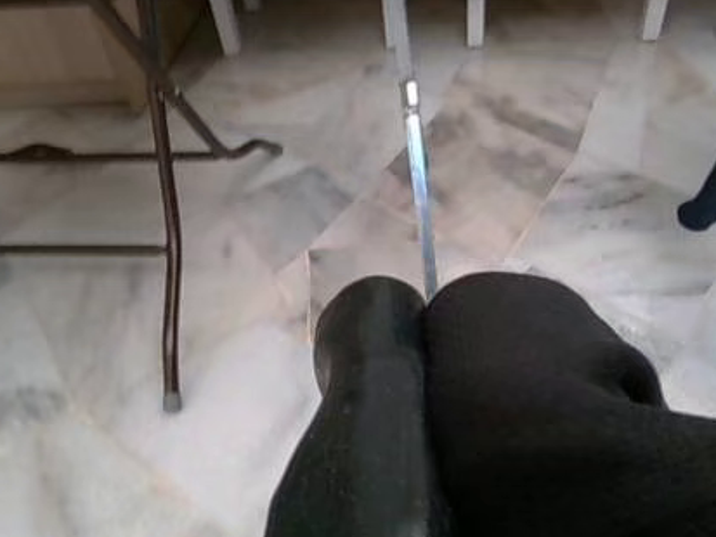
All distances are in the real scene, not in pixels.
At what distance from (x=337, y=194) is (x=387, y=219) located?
0.117 meters

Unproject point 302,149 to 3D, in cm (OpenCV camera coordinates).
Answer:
(-10.9, -23.1, 139.0)

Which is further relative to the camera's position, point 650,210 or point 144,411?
point 650,210

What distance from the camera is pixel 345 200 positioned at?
1.268 metres

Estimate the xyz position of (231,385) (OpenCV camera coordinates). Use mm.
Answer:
(-179, 166, 999)

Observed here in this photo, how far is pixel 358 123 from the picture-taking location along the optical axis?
56.47 inches

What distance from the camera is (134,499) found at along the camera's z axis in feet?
2.923

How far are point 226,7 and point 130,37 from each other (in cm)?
81.1

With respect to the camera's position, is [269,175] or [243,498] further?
[269,175]

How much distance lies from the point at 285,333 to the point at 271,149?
0.442 metres

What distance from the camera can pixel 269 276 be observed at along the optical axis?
3.771 feet

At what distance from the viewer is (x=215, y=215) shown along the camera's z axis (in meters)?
1.272

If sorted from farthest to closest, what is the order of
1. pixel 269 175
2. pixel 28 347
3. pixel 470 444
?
pixel 269 175
pixel 28 347
pixel 470 444

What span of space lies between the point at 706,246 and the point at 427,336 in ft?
3.754

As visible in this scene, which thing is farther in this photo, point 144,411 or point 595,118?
point 595,118

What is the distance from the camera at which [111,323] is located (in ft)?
3.642

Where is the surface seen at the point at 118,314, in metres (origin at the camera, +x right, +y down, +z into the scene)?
(-0.378, 0.073, 1.124)

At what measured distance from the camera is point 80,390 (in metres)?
1.024

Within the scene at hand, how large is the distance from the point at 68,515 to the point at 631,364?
0.941 m

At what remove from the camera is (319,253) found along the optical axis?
1174 millimetres

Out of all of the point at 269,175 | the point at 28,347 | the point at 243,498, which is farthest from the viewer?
the point at 269,175

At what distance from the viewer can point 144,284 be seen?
1.164m

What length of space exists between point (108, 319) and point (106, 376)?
115 millimetres
